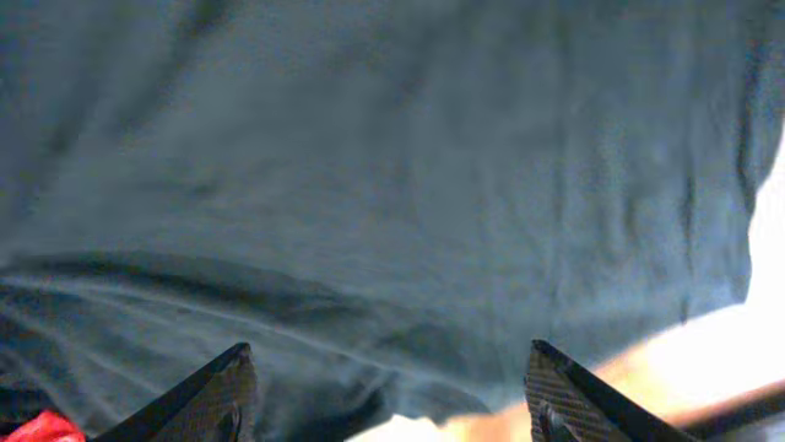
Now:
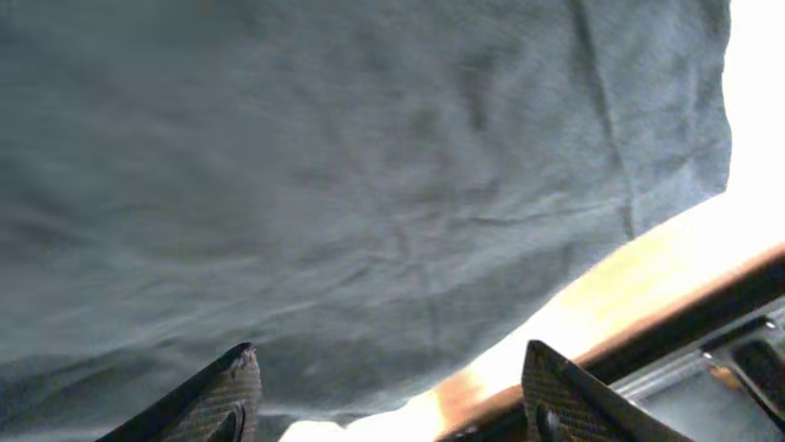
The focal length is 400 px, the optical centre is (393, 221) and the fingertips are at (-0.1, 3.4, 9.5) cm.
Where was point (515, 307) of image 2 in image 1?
[602, 353]
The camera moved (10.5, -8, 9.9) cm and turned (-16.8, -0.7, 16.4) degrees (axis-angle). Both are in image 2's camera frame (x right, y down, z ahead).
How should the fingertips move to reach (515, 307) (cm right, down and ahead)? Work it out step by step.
In image 1: (602, 353)
Lens distortion: small
With the camera's turn undone = (602, 353) rotated by (16.8, 0.7, -16.4) degrees = (614, 171)
Parallax in y = 171 - 307 = -136 px
Pixels from centre = 171 - 221 = -50 px
Depth = (focal length * move down - pixels from centre * move ahead) / parallax = (400 * (-8) - (-50) * 9.9) / (-136) = (-3200 - (-495)) / (-136) = -2705 / (-136) = 19.9 cm
Right of the camera = (x - centre x) * depth / focal length = (515 - 393) * 19.9 / 400 = 6.1 cm
Down from the camera = (y - centre y) * depth / focal length = (307 - 221) * 19.9 / 400 = 4.3 cm
From the fingertips = (right, down, depth) - fingertips = (6.1, 4.3, 19.9) - (-0.1, 3.4, 9.5) = (6.2, 0.9, 10.4) cm
If I closed now, would that point be between the fingertips? no
